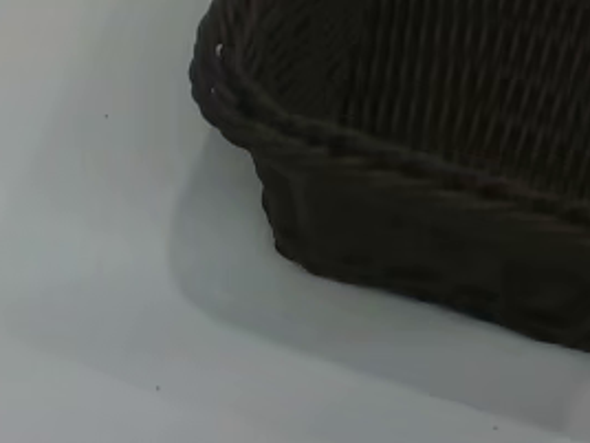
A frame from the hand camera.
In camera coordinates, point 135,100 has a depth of 53.2 cm.
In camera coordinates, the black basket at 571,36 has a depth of 54.9 cm.
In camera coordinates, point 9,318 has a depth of 47.2 cm.
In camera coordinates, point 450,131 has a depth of 52.0 cm.
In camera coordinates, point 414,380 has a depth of 46.7 cm.
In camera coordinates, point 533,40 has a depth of 54.7 cm.
